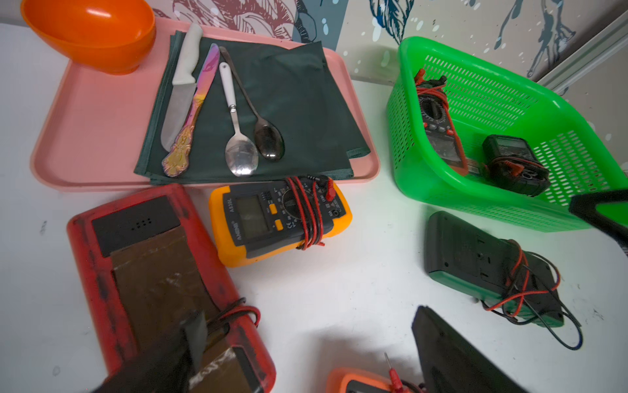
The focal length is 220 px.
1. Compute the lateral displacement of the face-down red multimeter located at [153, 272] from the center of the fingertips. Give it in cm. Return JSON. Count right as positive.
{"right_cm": -11.9}
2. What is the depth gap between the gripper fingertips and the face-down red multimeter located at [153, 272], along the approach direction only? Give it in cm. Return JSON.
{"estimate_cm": 6.1}
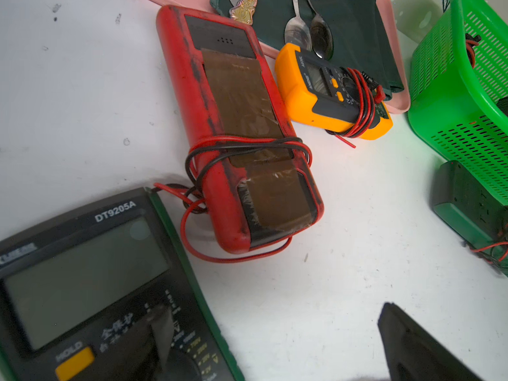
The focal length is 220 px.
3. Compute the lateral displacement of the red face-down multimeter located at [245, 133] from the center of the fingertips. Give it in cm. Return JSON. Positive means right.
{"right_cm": -2.3}
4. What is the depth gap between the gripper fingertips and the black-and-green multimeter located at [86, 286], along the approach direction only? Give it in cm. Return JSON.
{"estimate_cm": 1.7}
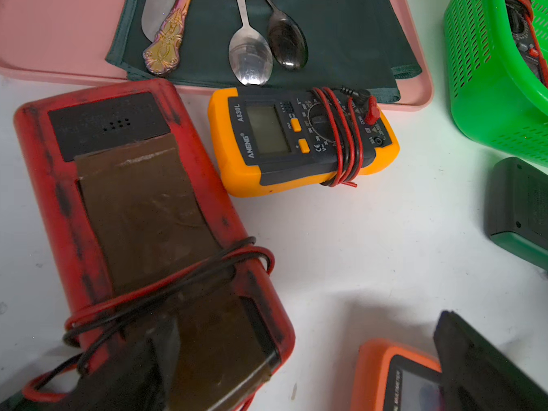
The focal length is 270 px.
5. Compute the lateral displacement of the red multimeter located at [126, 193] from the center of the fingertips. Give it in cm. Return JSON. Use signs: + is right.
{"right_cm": -9.8}
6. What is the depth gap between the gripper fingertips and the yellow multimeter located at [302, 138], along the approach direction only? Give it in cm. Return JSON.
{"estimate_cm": 11.2}
